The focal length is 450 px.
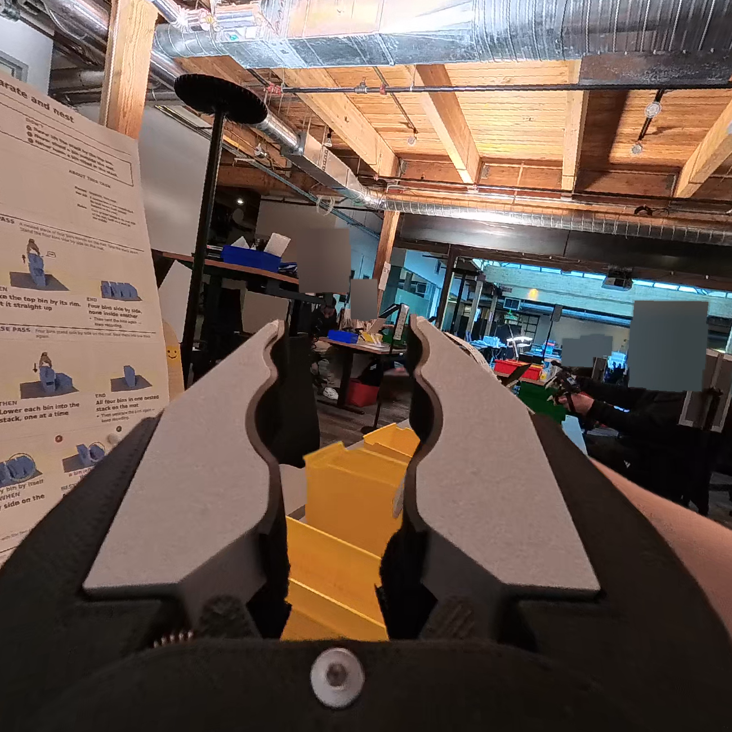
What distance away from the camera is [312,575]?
1.759ft

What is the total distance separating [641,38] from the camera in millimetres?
2137

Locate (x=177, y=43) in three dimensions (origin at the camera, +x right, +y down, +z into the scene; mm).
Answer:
(-1304, -2218, 3065)

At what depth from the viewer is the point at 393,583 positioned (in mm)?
344

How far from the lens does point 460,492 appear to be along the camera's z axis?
0.253ft

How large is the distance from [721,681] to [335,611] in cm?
41.6

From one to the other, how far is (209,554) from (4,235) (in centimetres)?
46.8

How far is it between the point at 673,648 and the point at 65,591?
0.262 ft

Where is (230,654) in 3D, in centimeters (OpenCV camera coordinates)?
(-1.6, 3.3, 5.2)

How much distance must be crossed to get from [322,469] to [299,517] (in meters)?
0.272

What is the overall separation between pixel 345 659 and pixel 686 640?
43 millimetres

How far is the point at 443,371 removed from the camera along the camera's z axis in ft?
0.352

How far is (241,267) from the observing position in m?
2.541

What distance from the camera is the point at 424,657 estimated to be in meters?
0.052

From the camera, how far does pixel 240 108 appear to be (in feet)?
6.674

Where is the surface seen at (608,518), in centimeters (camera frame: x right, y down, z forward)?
(3.8, 2.4, 7.4)

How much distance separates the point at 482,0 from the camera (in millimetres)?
2225

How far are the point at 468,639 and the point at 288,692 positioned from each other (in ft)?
0.075
